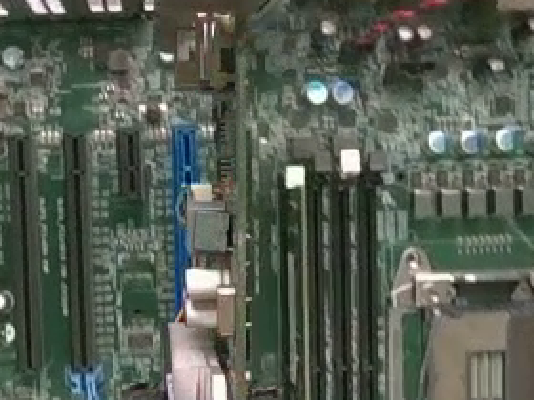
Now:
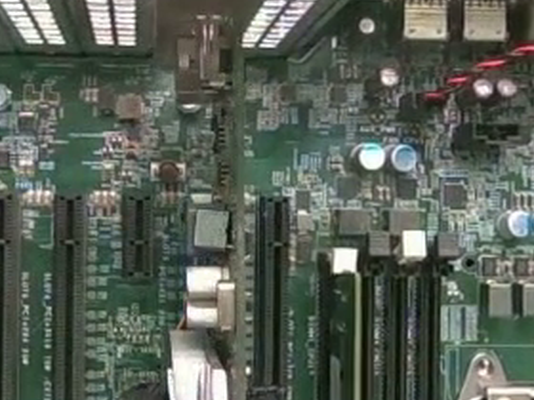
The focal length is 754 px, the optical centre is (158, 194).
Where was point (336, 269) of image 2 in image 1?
[289, 184]
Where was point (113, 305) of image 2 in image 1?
[113, 222]
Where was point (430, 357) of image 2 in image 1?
[368, 252]
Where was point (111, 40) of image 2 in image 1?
[102, 8]
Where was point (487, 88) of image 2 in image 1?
[408, 33]
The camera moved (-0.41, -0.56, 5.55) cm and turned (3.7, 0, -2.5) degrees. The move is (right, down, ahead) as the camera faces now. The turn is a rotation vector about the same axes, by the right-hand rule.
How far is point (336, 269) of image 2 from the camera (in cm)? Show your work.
Same point in image 1: (289, 184)
Lens distortion: small
With the camera's turn undone = (289, 184) rotated by (-3.7, 0, 2.5) degrees = (288, 238)
Shift in x = 288 - 336 = -48 px
Pixels from centre = 288 - 158 = 130 px
Depth = (focal length × move right - pixels from centre × move ahead) / shift = (754 × (-0.41) - 130 × 5.55) / (-48) = (-309.14 - 721.5) / (-48) = -1030.64 / (-48) = 21.5 cm
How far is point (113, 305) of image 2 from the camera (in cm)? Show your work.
Same point in image 1: (113, 222)
Lens distortion: small
With the camera's turn undone = (113, 222) rotated by (-3.7, 0, 2.5) degrees = (111, 269)
Shift in y = 269 - 305 = -36 px
Pixels from centre = 269 - 194 = 75 px
Depth = (focal length × move down - pixels from centre × move ahead) / shift = (754 × (-0.56) - 75 × 5.55) / (-36) = (-422.24 - 416.25) / (-36) = -838.49 / (-36) = 23.3 cm
